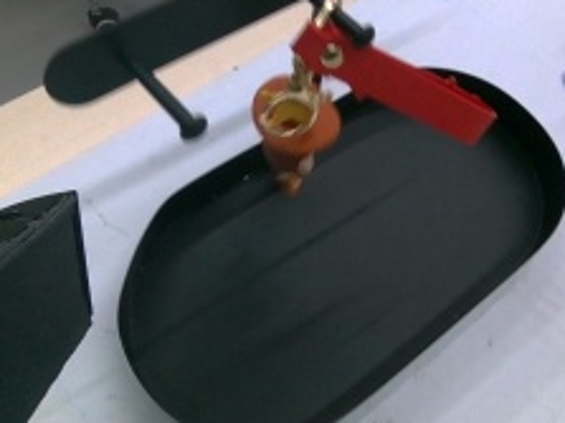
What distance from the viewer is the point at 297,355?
0.31m

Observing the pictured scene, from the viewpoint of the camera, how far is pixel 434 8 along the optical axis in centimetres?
45.6

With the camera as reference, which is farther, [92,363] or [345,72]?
[92,363]

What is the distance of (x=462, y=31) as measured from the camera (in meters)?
0.45

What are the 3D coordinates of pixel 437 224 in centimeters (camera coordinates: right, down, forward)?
(10.1, 0.8, 35.6)

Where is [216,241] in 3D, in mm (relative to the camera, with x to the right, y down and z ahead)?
(-40, 18, 340)

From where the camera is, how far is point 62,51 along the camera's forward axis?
0.518 ft

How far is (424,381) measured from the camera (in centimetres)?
31.2

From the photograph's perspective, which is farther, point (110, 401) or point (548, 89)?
point (548, 89)

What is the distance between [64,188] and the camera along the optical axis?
0.35 metres

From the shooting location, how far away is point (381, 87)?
0.685ft

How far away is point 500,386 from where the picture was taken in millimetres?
313

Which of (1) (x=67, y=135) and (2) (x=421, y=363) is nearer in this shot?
(2) (x=421, y=363)

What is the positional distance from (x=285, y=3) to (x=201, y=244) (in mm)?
180

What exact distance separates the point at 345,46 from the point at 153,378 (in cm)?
20.3

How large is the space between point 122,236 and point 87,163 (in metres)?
0.06

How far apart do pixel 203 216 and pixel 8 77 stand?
3.532 ft

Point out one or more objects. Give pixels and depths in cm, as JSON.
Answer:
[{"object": "red tag", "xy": [404, 87], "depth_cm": 20.8}, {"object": "black rack", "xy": [249, 1], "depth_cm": 18.4}]
